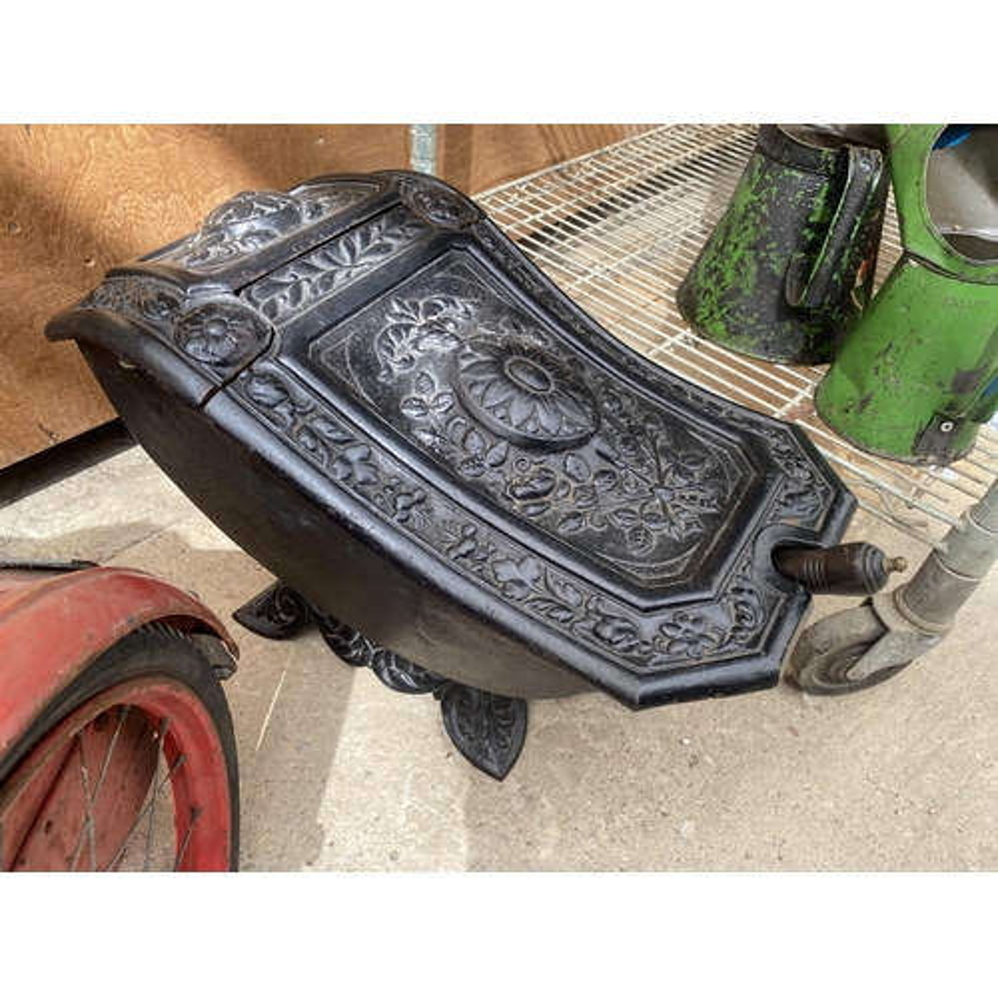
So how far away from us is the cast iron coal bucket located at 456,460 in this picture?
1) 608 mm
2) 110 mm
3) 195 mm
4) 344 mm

1) 608 mm

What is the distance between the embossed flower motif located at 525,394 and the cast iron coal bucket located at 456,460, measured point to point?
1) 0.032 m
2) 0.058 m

2) 0.058 m

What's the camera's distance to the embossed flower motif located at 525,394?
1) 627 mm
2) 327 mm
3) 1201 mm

1) 627 mm

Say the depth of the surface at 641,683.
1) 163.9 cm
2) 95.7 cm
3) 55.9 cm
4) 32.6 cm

3) 55.9 cm

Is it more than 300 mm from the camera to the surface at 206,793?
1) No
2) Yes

2) Yes

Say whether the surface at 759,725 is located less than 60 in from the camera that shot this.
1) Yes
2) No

1) Yes

